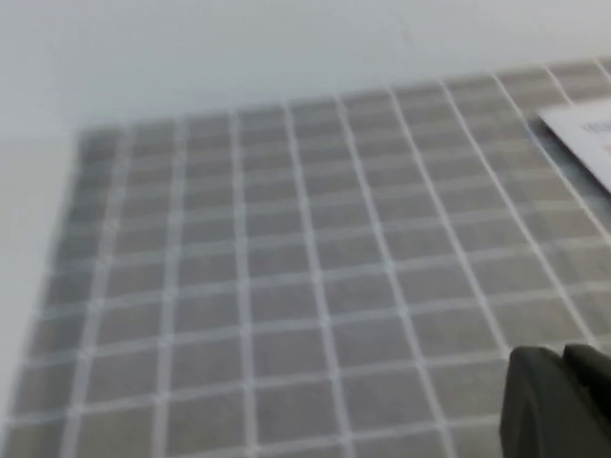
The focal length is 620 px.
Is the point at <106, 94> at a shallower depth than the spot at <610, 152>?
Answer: No.
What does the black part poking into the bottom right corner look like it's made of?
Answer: plastic
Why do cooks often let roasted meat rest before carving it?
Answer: to keep it juicy
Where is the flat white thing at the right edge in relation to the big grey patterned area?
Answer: It is lying on top of the grey patterned area.
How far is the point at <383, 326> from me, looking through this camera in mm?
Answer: 375 mm.
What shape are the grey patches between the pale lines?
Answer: roughly rectangular
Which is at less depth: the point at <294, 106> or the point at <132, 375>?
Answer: The point at <132, 375>.
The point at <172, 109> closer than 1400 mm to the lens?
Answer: Yes.
